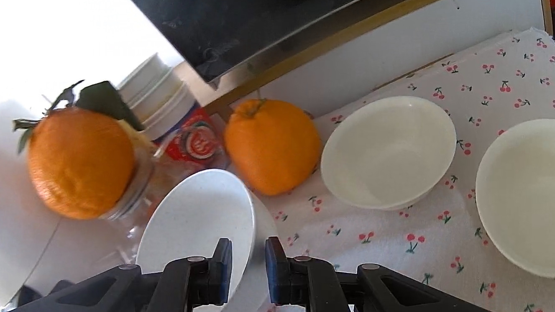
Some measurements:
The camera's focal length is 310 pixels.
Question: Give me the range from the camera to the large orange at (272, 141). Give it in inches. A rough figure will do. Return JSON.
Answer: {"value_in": 11}

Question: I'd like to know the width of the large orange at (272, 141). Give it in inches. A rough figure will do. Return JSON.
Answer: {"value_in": 3}

